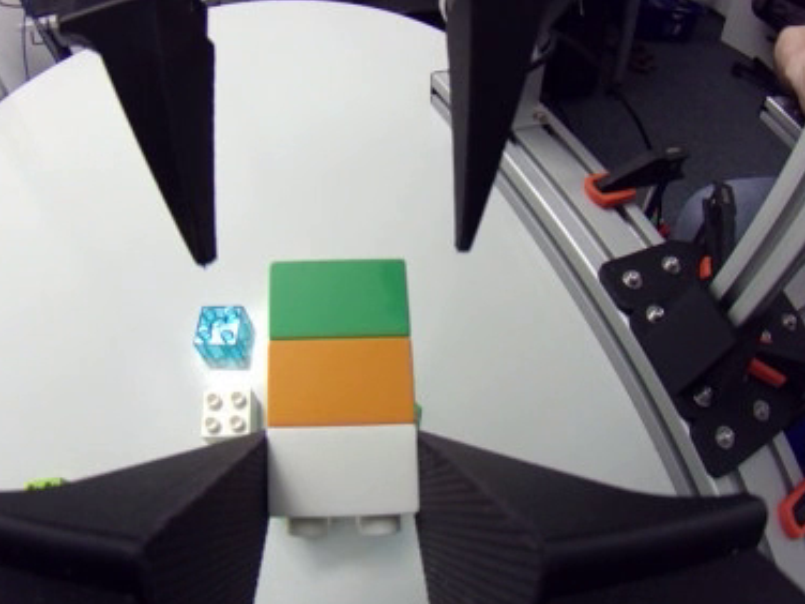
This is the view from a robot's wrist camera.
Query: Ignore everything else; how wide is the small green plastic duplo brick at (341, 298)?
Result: 1.7 centimeters
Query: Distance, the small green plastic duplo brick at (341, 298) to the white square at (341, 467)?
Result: 3.7 centimeters
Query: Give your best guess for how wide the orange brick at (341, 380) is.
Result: 1.8 centimeters
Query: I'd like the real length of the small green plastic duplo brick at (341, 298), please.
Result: 3.0 centimeters
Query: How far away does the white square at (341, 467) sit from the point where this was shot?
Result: 9.6 centimeters
